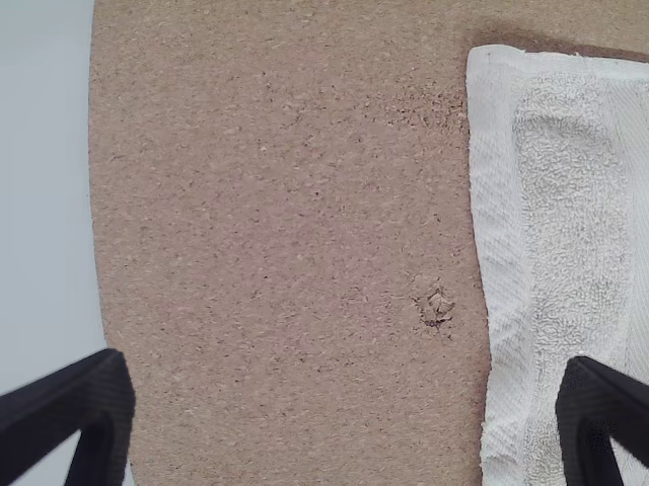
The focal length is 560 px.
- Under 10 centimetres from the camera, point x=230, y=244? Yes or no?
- no
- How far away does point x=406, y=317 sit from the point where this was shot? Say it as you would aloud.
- nineteen centimetres
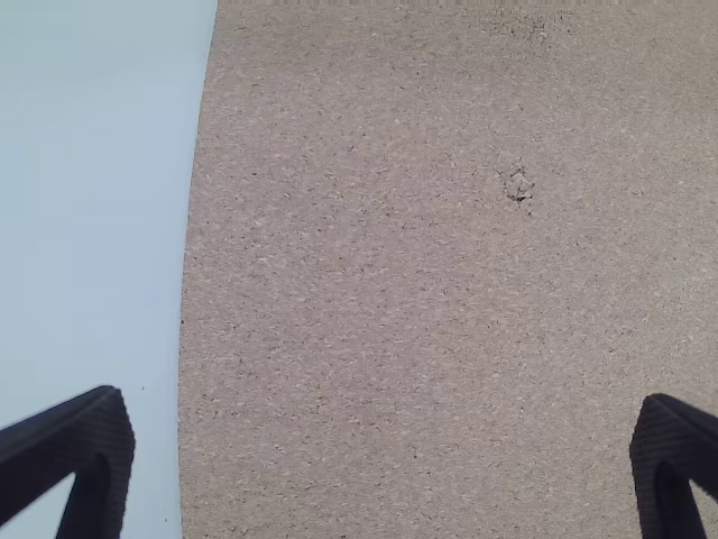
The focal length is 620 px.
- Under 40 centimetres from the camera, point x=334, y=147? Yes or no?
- yes
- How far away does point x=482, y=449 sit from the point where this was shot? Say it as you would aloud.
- twenty-one centimetres
